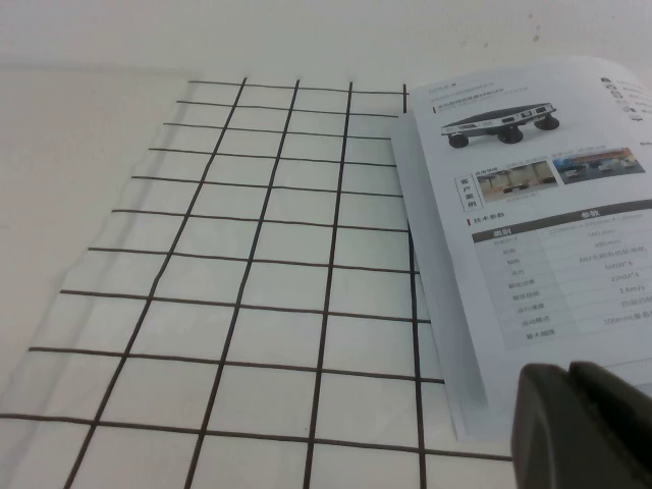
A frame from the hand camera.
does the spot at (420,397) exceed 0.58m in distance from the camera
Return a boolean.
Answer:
False
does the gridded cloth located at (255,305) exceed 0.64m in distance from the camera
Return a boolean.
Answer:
False
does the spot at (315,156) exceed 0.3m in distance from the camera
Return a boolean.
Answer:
True
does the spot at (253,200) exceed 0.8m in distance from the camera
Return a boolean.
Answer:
False
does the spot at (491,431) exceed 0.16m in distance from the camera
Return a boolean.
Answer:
True
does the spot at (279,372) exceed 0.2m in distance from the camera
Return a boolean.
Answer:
True
